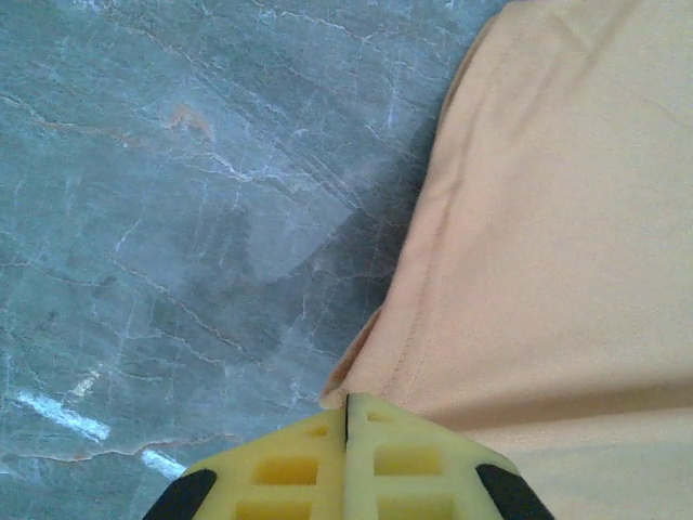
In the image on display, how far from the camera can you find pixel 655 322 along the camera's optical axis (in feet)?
0.797

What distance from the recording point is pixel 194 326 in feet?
0.575

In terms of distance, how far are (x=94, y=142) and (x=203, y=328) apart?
0.083 m

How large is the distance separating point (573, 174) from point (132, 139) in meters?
0.211

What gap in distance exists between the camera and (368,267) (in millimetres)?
196

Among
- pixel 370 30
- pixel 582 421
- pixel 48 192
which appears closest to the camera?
pixel 48 192

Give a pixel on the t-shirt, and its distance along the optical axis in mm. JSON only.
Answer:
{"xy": [543, 217], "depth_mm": 217}

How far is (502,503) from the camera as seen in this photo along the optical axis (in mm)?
55

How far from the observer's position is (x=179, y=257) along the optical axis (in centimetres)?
17.2

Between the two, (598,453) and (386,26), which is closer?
(386,26)

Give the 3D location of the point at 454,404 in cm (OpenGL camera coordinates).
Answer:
(5.3, -6.7, -20.0)

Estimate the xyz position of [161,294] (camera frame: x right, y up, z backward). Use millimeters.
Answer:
(-72, -13, -171)

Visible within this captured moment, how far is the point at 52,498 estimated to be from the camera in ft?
0.537

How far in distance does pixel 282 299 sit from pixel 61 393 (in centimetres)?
9.2

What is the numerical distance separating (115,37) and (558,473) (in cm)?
28.8

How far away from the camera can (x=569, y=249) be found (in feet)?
0.731

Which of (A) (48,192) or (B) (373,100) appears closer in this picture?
(A) (48,192)

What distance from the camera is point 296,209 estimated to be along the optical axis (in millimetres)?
185
